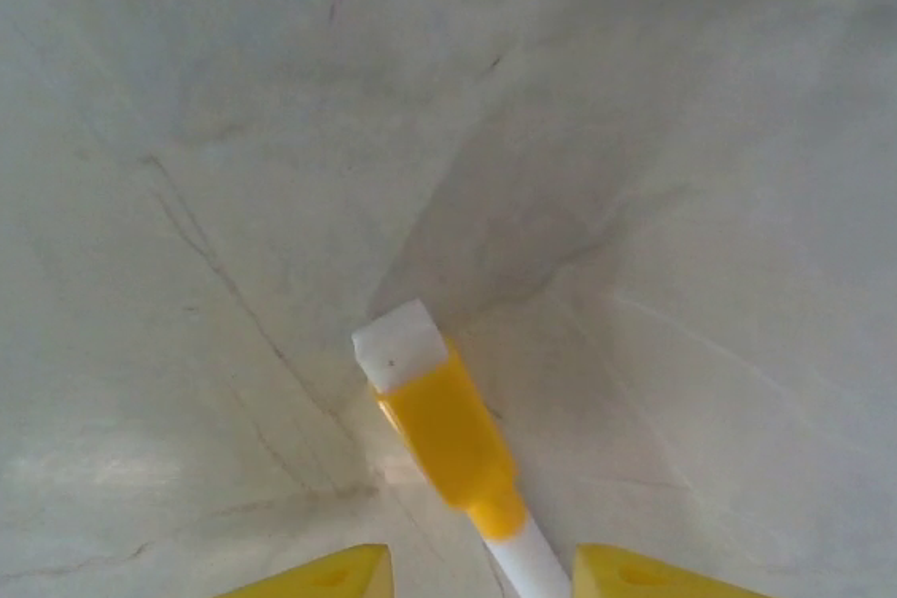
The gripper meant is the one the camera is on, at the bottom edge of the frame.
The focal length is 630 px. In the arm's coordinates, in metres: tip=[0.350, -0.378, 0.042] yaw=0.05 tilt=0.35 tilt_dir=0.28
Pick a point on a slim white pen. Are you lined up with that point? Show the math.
Slim white pen: at (536, 570)
Spot straight below the gripper: (449, 511)
Gap right in the picture ≈ 0.013 m
Gap up in the picture ≈ -0.012 m
Picture right, in the arm's axes = (cos(yaw), sin(yaw)) = (cos(0.05), sin(0.05)) = (0.999, 0.050)
Picture up, in the arm's axes = (-sin(yaw), cos(yaw)) = (-0.050, 0.999)
Move = gap right × picture right + gap up × picture up = 0.013 × (0.999, 0.050) + (-0.012) × (-0.050, 0.999) = (0.014, -0.011) m
Goal = tip + move = (0.350, -0.378) + (0.014, -0.011) = (0.364, -0.389) m
Distance to move = √(0.014² + (-0.011)²) = 0.018 m
Lined up (within 0.02 m)? 0.018 < 0.02, so yes
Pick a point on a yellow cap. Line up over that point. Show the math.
Yellow cap: at (452, 442)
Spot straight below the gripper: (449, 511)
Gap right in the picture ≈ -0.002 m
Gap up in the picture ≈ 0.020 m
Picture right, in the arm's axes = (cos(yaw), sin(yaw)) = (cos(0.05), sin(0.05)) = (0.999, 0.050)
Picture up, in the arm's axes = (-sin(yaw), cos(yaw)) = (-0.050, 0.999)
Move = gap right × picture right + gap up × picture up = -0.002 × (0.999, 0.050) + 0.020 × (-0.050, 0.999) = (-0.003, 0.020) m
Goal = tip + move = (0.350, -0.378) + (-0.003, 0.020) = (0.347, -0.358) m
Distance to move = √((-0.003)² + 0.020²) = 0.02022 m
Lined up already (within 0.02 m)? 0.02022 ≥ 0.02, so no
